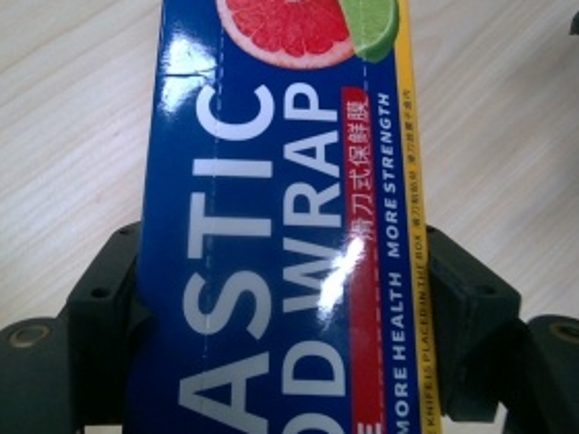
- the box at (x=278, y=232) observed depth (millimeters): 85
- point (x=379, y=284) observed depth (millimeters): 85
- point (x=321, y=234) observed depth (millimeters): 86
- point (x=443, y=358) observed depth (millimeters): 83
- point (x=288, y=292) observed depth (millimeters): 82
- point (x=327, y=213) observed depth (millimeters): 87
